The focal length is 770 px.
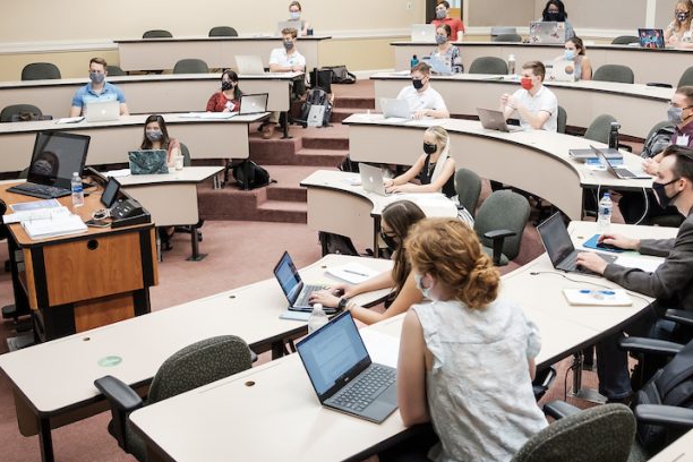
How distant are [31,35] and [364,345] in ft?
32.8

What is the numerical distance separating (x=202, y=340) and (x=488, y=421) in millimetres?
1273

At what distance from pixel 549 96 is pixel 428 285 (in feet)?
17.3

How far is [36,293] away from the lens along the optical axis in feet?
14.2

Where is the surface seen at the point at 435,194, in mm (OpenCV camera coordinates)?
(644, -269, 5542)

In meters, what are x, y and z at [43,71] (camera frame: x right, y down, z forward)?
(-3.85, -2.03, 9.74)

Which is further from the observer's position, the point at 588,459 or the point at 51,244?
the point at 51,244

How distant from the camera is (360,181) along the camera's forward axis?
594 centimetres

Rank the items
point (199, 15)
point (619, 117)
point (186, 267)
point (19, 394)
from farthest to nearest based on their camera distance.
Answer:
1. point (199, 15)
2. point (619, 117)
3. point (186, 267)
4. point (19, 394)

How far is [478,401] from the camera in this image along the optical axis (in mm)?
2306

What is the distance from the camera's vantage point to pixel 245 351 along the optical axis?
2945 mm

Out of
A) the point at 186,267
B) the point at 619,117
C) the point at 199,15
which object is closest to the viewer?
the point at 186,267

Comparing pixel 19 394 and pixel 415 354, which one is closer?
pixel 415 354

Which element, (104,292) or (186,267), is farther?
(186,267)

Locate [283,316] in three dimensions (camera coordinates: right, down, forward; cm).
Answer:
(-28, 38, 351)

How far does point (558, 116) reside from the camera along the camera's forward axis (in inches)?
293

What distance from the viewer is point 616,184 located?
5.14 meters

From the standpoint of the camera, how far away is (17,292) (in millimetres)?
5424

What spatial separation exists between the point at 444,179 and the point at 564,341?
9.21 ft

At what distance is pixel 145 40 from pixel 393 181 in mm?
6195

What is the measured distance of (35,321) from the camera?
16.2ft

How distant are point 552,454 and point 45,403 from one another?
6.05ft

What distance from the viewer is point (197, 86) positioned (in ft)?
30.1
